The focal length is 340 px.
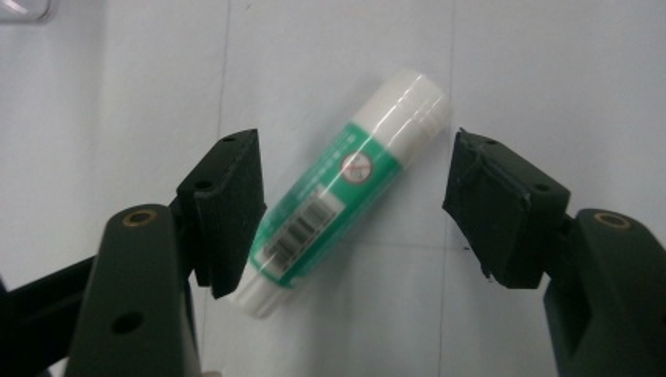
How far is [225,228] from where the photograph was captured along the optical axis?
7.8 cm

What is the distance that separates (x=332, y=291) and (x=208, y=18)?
0.124 m

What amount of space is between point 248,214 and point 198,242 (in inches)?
0.77

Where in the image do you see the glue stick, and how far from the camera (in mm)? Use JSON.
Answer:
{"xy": [346, 189], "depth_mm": 108}

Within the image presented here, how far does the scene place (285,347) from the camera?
0.133 metres

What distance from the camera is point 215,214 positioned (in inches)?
2.94

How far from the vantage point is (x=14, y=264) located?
150 mm

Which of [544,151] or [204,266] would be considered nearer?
[204,266]

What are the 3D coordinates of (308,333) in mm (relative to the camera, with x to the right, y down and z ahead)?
(-10, 56, 132)

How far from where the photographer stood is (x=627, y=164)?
120mm

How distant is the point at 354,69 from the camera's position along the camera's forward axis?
5.28 inches

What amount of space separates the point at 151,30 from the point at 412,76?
115 millimetres

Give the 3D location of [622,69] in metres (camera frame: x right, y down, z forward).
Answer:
(0.104, -0.043, 0.121)

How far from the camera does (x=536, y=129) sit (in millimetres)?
125

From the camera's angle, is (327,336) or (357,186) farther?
(327,336)

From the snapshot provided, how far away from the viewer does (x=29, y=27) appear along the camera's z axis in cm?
15.5

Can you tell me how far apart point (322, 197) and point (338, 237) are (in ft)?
0.056

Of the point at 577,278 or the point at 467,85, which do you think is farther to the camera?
the point at 467,85
